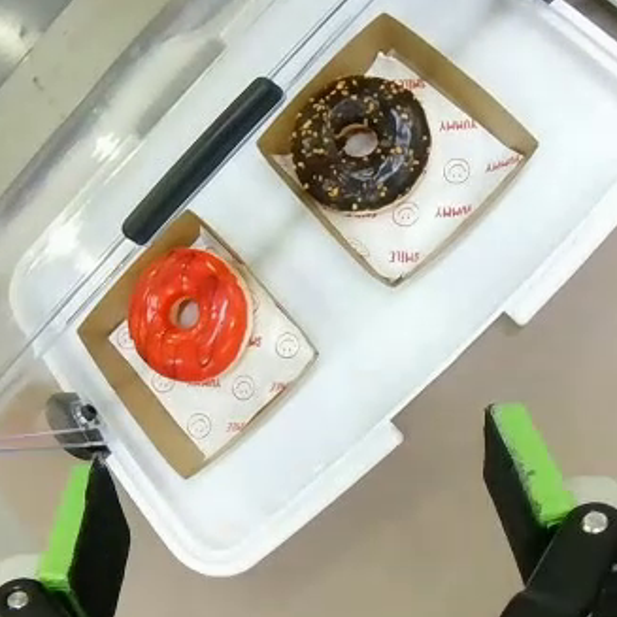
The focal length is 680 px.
<question>Were the red-glazed donut seen at (185, 350) exchanged with an item placed at the very middle of the picture, in which direction, left or right, would the item be carried?</question>
<answer>left</answer>
<question>To slide the red-glazed donut seen at (185, 350) toward the chocolate donut seen at (353, 106), which way should I push it, right or left, from the camera's view?</question>
<answer>right</answer>
